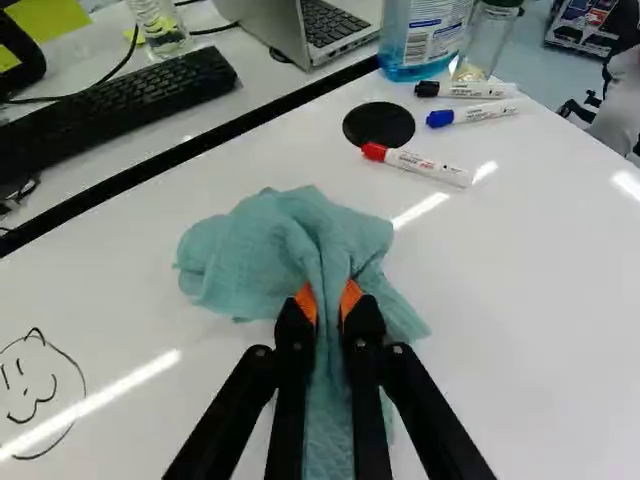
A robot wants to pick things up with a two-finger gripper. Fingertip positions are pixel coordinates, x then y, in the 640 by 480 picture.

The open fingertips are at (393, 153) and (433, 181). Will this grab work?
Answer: No

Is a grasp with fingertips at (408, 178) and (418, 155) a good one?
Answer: Yes

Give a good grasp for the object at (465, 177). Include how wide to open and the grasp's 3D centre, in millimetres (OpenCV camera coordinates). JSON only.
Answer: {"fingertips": [[400, 183], [423, 150]], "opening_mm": 56, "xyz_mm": [92, -90, 262]}

